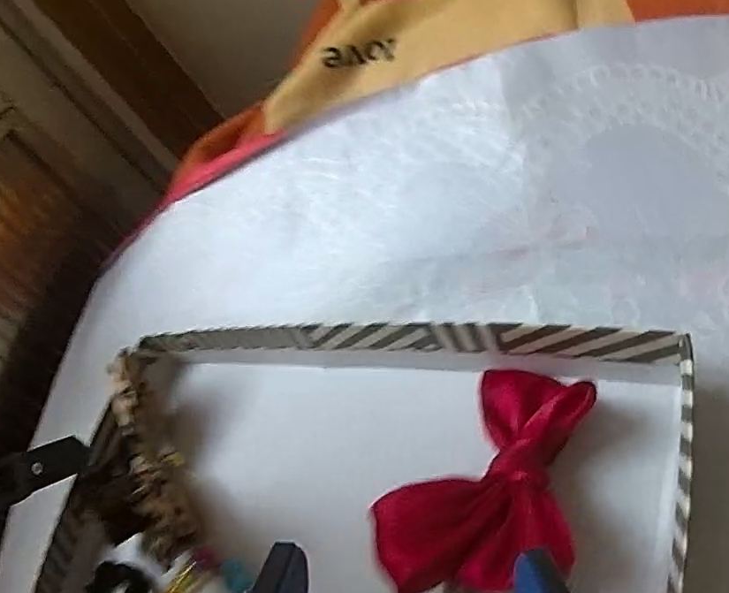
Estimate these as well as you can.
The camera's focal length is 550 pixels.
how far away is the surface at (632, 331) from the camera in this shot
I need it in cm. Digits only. 18.4
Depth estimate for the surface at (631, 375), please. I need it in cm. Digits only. 20.1
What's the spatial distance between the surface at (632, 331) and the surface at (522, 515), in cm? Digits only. 8.0
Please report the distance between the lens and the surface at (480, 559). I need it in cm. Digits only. 16.4
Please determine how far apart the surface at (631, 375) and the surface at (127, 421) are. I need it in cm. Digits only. 27.0
